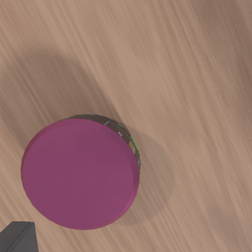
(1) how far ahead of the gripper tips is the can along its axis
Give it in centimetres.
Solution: Roughly 6.7 centimetres.
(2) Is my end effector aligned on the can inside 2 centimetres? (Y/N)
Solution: N.
